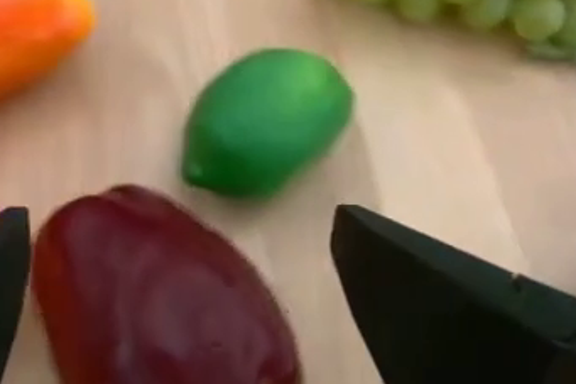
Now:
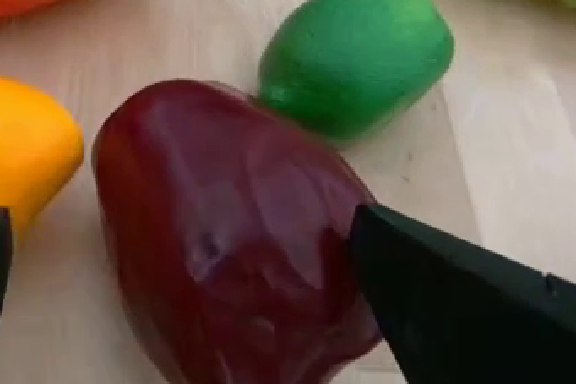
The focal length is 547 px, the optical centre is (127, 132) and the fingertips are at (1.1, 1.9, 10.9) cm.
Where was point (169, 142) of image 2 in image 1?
[93, 258]
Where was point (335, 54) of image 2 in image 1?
[238, 132]
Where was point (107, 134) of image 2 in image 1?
[42, 242]
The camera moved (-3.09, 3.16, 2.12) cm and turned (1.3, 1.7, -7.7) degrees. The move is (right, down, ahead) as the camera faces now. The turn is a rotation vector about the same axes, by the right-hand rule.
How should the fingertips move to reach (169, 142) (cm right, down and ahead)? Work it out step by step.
In image 1: (93, 258)
Lens distortion: small
Corrected for the turn = (93, 258) rotated by (-1.3, -1.7, 7.7) degrees = (59, 265)
Parallax in y = 265 - 142 = 123 px
Pixels from centre = 265 - 132 = 133 px
Depth = (focal length * move down - pixels from centre * move ahead) / parallax = (547 * 3.16 - 133 * 2.12) / 123 = (1728.52 - 281.96) / 123 = 1446.56 / 123 = 11.8 cm
Right of the camera = (x - centre x) * depth / focal length = (169 - 127) * 11.8 / 547 = 0.9 cm
Down from the camera = (y - centre y) * depth / focal length = (142 - 132) * 11.8 / 547 = 0.2 cm
Offset = (right, down, depth) - fingertips = (0.9, 0.2, 11.8) - (1.1, 1.9, 10.9) = (-0.2, -1.7, 0.9) cm
Is that point where the fingertips would close? maybe
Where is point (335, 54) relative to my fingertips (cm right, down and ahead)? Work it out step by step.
In image 1: (238, 132)
Lens distortion: small
Corrected for the turn = (238, 132) rotated by (-1.3, -1.7, 7.7) degrees = (219, 158)
Parallax in x = 219 - 335 = -116 px
Pixels from centre = 219 - 127 = 92 px
Depth = (focal length * move right - pixels from centre * move ahead) / parallax = (547 * (-3.09) - 92 * 2.12) / (-116) = (-1690.23 - 195.04) / (-116) = -1885.27 / (-116) = 16.3 cm
Right of the camera = (x - centre x) * depth / focal length = (335 - 127) * 16.3 / 547 = 6.2 cm
Down from the camera = (y - centre y) * depth / focal length = (54 - 132) * 16.3 / 547 = -2.3 cm
Offset = (right, down, depth) - fingertips = (6.2, -2.3, 16.3) - (1.1, 1.9, 10.9) = (5.1, -4.2, 5.4) cm
Is that point where the fingertips would close? no
